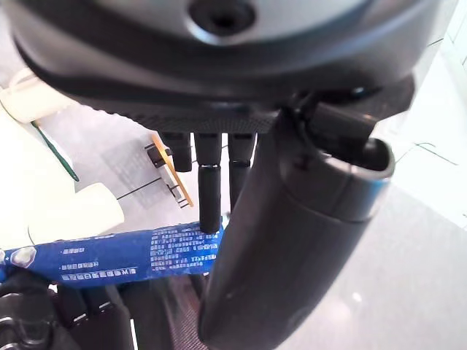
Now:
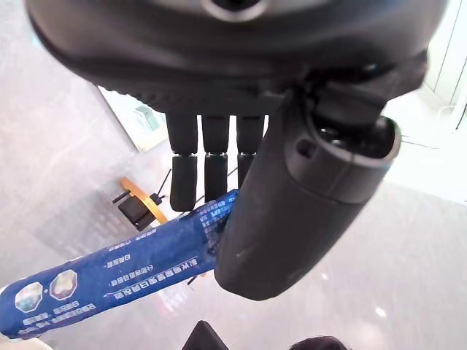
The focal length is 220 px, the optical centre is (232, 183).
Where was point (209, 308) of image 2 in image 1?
hidden
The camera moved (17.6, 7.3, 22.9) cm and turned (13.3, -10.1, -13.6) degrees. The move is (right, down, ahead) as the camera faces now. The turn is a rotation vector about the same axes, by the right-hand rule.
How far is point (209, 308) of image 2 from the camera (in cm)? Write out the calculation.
Match in image 1: hidden, so can't triangulate
Depth by eye ≈ 79.4 cm
